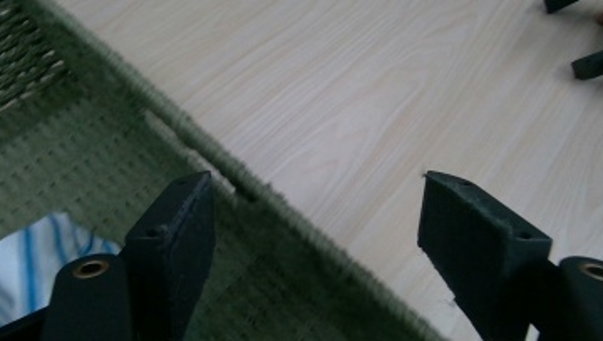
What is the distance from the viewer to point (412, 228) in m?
0.263

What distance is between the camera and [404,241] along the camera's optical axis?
10.13 inches

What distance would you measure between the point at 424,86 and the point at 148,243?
0.310m

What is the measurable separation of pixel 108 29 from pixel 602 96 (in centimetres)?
46.4

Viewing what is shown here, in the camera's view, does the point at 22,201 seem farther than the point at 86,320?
Yes

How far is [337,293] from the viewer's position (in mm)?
157

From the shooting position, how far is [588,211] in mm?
277

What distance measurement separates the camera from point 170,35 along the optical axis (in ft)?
1.135

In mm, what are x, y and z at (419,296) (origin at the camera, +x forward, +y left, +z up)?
(240, -77, -83)

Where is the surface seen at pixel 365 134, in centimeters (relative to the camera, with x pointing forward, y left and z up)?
(30.0, -5.2, 2.9)

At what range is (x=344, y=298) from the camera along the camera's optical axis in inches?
6.02

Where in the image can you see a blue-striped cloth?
(14, 274)

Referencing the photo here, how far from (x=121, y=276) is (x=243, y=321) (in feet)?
0.567

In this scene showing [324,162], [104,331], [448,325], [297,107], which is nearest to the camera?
[104,331]

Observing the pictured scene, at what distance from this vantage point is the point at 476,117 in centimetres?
31.5

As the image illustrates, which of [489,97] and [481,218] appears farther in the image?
[489,97]

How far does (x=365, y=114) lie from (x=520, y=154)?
12.7 cm

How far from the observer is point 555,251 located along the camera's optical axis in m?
0.260
